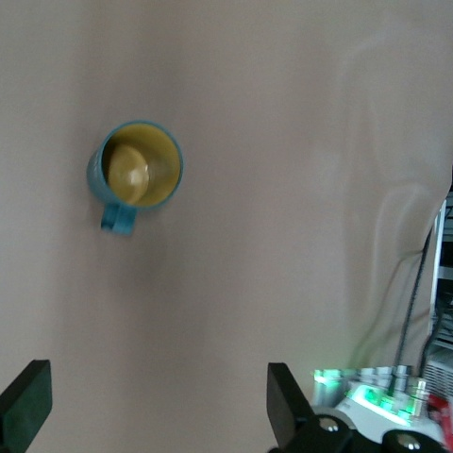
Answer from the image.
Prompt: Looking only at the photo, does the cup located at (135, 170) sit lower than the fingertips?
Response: No.

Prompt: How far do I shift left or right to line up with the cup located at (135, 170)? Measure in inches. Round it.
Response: 2 inches left.

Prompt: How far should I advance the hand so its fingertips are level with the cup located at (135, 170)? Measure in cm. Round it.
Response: 28 centimetres from the fingertips.

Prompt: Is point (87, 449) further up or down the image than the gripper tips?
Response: In the image, point (87, 449) appears further down.

